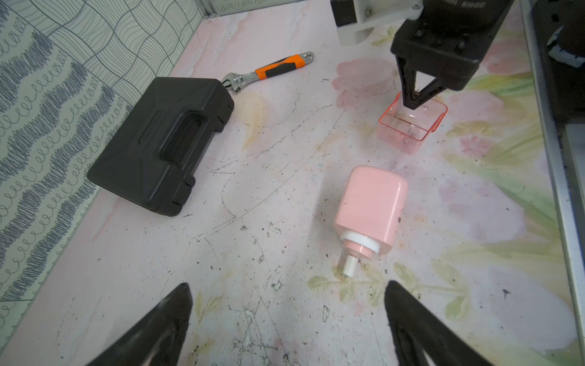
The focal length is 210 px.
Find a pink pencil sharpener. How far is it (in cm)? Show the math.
Location: (402, 134)
Edges: (388, 108), (429, 132)
Apparent size = √((429 - 388)² + (132 - 108)²) = 48 px
Real size ≈ 6.4 cm
Depth = focal length · real size / apparent size = 210 · 6.4 / 48 = 28.0 cm
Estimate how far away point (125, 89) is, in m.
0.491
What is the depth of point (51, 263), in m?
0.408
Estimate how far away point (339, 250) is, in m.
0.250
